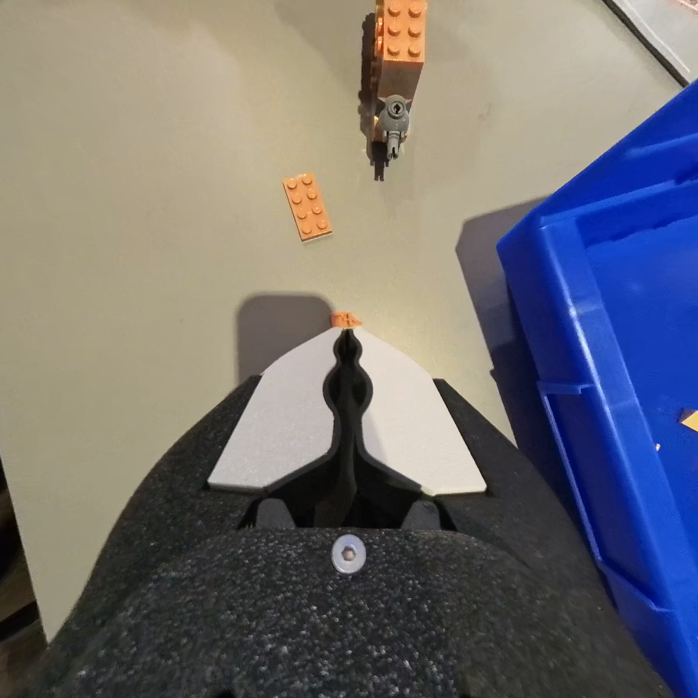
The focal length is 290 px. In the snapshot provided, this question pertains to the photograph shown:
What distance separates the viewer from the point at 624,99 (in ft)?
0.530

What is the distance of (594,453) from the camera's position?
4.18 inches

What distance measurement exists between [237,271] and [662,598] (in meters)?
0.208

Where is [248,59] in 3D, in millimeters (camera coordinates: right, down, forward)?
(-53, -152, 154)

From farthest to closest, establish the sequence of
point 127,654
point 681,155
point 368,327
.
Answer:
1. point 368,327
2. point 681,155
3. point 127,654

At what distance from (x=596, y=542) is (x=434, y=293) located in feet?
0.413

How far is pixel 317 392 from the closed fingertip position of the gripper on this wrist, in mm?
60

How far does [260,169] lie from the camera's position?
152 mm

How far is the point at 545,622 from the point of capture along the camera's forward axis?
1.70 inches

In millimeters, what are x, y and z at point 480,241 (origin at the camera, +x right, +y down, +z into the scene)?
(69, -56, 154)

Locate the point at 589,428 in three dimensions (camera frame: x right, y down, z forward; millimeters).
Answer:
(87, 29, 106)

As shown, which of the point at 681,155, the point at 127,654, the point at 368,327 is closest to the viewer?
the point at 127,654

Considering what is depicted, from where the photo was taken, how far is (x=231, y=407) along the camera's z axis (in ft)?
0.273

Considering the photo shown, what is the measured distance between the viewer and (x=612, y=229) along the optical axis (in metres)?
0.134

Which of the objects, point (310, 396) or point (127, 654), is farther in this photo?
point (310, 396)

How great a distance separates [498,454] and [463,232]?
0.400 feet

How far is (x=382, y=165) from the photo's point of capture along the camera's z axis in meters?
0.154

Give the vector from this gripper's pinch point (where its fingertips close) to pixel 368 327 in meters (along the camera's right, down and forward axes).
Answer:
(0.011, -0.003, 0.005)

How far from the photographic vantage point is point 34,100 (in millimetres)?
148

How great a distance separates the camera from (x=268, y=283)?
0.487 ft

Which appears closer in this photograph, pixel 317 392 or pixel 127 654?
pixel 127 654

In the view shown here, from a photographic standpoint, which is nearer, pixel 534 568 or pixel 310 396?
pixel 534 568

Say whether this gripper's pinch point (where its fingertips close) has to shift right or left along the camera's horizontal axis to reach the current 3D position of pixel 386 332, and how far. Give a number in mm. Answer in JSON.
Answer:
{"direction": "right", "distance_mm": 20}

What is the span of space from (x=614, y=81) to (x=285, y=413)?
24.7 cm

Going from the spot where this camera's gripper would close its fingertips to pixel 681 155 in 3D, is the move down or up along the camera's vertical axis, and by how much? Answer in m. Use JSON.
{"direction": "up", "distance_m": 0.048}

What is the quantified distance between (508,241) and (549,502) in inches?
3.80

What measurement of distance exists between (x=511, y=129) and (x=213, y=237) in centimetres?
16.9
